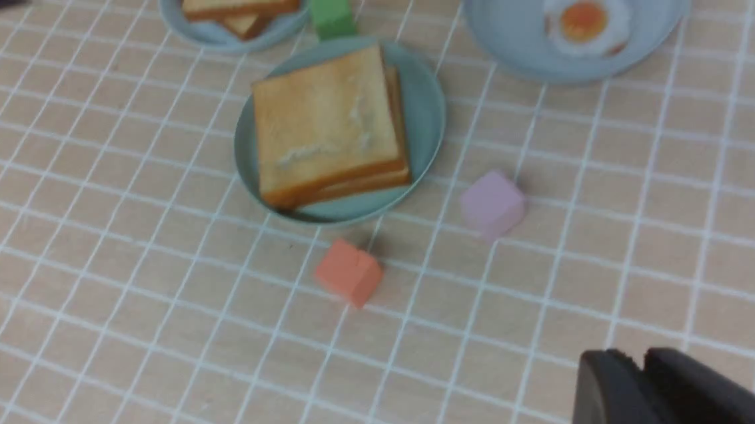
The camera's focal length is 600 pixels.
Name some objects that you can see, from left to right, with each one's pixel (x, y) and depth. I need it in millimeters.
- light blue plate: [208, 35], 613 mm
- sandwich bread slice: [246, 27], 584 mm
- sandwich bread slice: [330, 123], 490 mm
- orange cube: [348, 271], 448 mm
- sandwich bread slice: [402, 177], 490 mm
- light blue plate: [424, 106], 524 mm
- purple cube: [494, 205], 446 mm
- light blue plate: [512, 31], 542 mm

